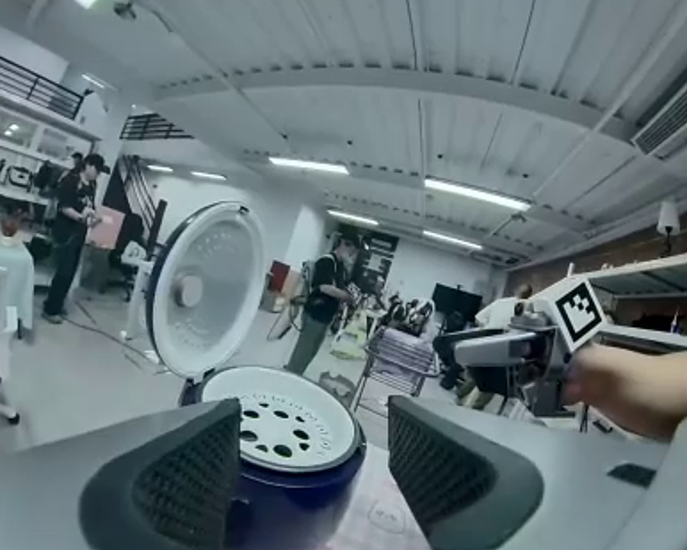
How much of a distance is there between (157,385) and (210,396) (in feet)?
6.184

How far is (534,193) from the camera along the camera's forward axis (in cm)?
304.6

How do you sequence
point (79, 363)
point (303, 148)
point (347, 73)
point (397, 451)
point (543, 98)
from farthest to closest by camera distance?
point (303, 148) → point (347, 73) → point (543, 98) → point (79, 363) → point (397, 451)

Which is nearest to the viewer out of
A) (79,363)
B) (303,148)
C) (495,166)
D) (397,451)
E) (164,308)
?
(397,451)

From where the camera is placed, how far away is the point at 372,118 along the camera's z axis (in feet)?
8.974

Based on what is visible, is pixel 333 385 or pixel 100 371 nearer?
pixel 100 371

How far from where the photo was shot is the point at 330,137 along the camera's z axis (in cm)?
344.9

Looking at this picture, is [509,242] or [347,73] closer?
[347,73]

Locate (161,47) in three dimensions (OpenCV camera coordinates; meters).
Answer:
(-1.818, -2.383, 1.902)

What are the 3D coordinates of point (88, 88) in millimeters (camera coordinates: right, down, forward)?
(-3035, -2309, 2023)

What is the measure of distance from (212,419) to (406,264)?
5.063m

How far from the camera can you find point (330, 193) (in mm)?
4833

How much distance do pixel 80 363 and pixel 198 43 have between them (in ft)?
9.846

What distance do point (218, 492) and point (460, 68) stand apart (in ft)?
8.161

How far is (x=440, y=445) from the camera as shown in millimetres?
67

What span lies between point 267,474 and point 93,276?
3.822 metres

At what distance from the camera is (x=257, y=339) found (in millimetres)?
3416

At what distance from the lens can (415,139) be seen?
292.3cm

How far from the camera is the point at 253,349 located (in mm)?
3060

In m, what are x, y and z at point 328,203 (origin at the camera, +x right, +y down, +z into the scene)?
(-0.264, -1.299, 4.811)

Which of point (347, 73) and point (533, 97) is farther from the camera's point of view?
point (347, 73)

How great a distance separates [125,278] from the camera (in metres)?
2.956

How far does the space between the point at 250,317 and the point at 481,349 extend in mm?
392
